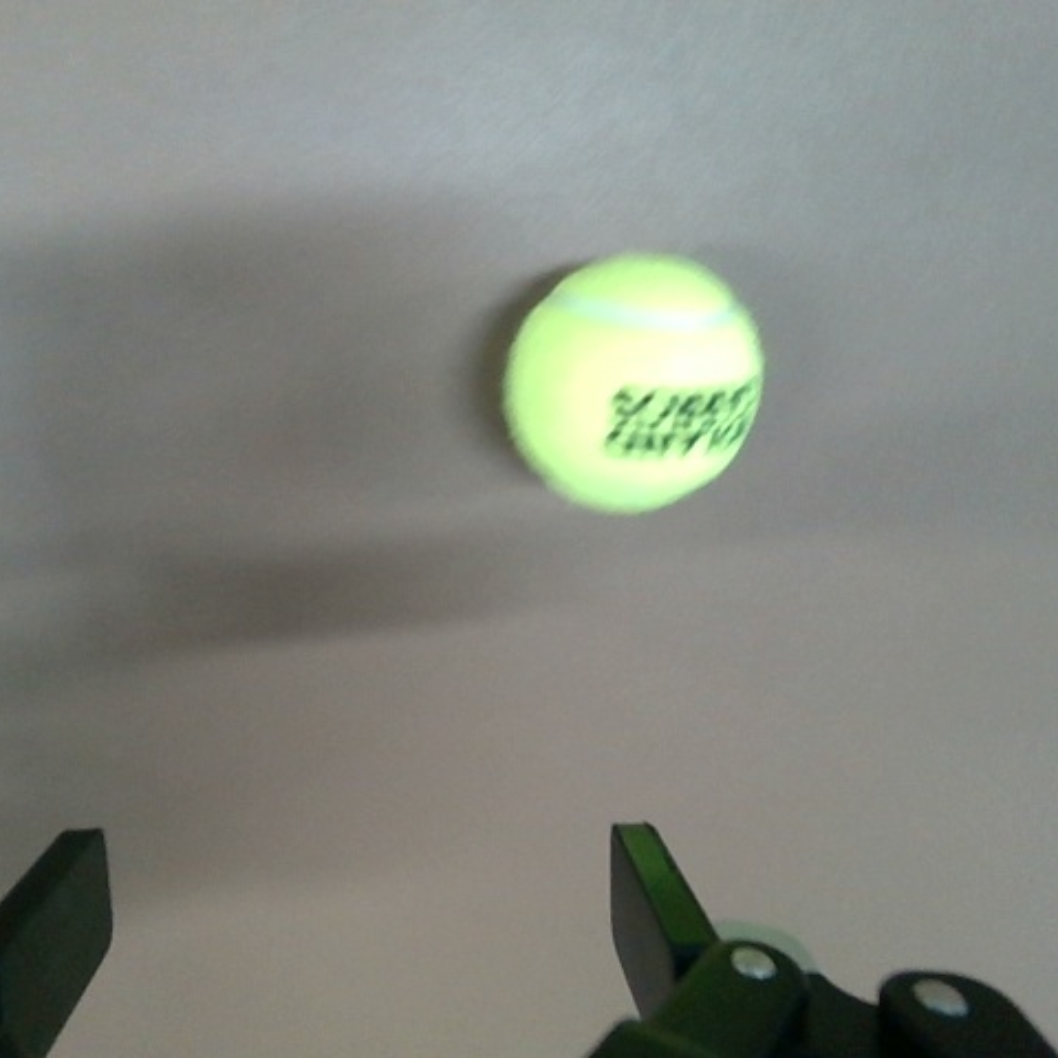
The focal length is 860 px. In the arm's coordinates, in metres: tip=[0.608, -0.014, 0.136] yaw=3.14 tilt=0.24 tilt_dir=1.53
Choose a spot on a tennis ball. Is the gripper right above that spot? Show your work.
Tennis ball: at (635, 373)
Going straight down, the gripper lands at: (384, 568)
Gap right in the image ≈ 0.066 m
Gap up in the image ≈ 0.076 m
Image right, in the arm's axes = (cos(yaw), sin(yaw)) = (cos(3.14), sin(3.14)) = (-1.000, 0.002)
Image up, in the arm's axes = (-sin(yaw), cos(yaw)) = (-0.002, -1.000)
Move = gap right × image right + gap up × image up = 0.066 × (-1.000, 0.002) + 0.076 × (-0.002, -1.000) = (-0.066, -0.076) m
New position = tip + move = (0.608, -0.014) + (-0.066, -0.076) = (0.542, -0.090) m
Length of the move = √((-0.066)² + (-0.076)²) = 0.101 m
Lined up (within 0.02 m)? 0.101 ≥ 0.02, so no
